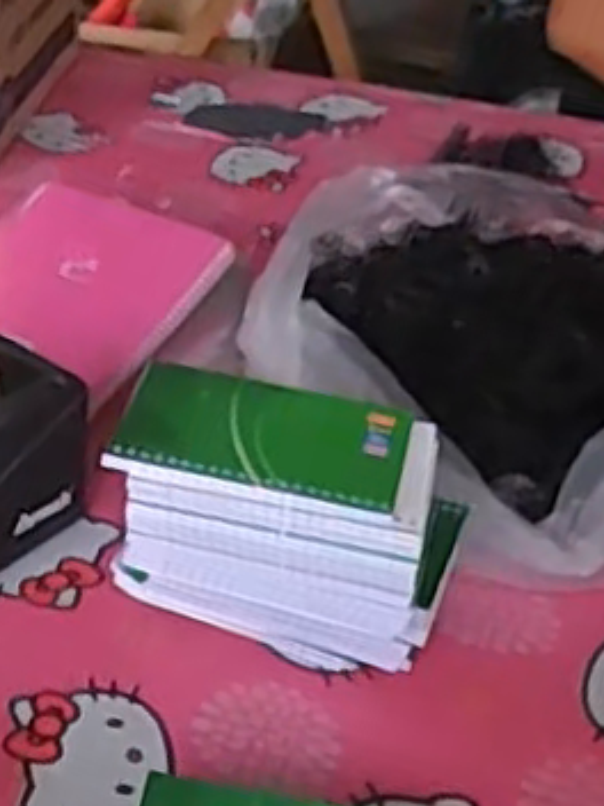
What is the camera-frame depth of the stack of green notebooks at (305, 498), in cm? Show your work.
Edge pixels: (100, 459), (459, 548)
Actual size across the view ≈ 17.5 cm
Apparent size = sqrt((459 - 100)^2 + (548 - 459)^2) = 370 px
Focal length ≈ 1350 px
Distance from the camera = focal length * actual size / apparent size = 1350 * 17.5 / 370 = 63.9 cm
